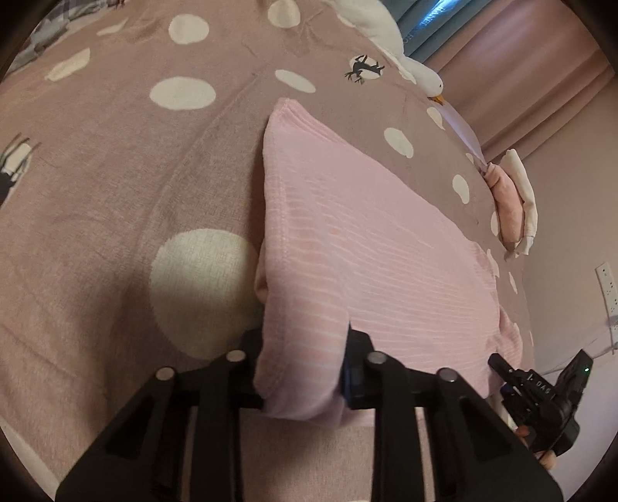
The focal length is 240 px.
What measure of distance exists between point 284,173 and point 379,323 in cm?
11.9

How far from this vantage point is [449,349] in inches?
7.12

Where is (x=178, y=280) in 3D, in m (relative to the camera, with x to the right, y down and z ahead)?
(-0.065, 0.014, 0.103)

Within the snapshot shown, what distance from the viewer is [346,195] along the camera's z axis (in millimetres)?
192

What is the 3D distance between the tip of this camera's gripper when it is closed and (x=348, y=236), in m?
0.07

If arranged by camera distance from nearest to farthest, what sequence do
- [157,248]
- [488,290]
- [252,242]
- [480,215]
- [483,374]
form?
[157,248], [252,242], [483,374], [488,290], [480,215]

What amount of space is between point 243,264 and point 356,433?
12.2cm

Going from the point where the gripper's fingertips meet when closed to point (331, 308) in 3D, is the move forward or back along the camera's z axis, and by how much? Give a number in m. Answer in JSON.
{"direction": "back", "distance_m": 0.041}

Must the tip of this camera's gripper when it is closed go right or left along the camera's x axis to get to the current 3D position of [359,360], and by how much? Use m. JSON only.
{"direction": "right", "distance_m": 0.019}

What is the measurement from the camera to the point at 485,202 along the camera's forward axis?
1.554 feet

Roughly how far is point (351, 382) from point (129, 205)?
13.9 cm

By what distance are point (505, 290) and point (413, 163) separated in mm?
357

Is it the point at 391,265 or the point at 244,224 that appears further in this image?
the point at 391,265

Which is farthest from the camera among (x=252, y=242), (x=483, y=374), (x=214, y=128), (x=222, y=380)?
(x=483, y=374)

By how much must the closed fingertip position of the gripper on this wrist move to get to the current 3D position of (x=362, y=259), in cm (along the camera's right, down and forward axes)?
(3.8, -3.0, 3.5)

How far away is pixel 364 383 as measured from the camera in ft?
0.24

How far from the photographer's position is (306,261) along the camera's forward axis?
0.332ft

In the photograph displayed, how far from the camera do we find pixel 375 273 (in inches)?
6.57

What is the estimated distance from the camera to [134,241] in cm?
9.8

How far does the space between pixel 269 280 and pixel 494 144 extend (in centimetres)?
165.2

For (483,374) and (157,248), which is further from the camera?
(483,374)

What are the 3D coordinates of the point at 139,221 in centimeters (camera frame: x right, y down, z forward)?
(-9.2, -1.7, 10.3)

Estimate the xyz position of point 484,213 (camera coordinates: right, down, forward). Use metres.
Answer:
(0.432, -0.097, 0.468)

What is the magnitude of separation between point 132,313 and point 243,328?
2.22 inches

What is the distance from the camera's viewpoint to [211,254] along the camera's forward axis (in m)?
0.12

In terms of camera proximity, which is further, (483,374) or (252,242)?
(483,374)

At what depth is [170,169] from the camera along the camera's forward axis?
127 millimetres
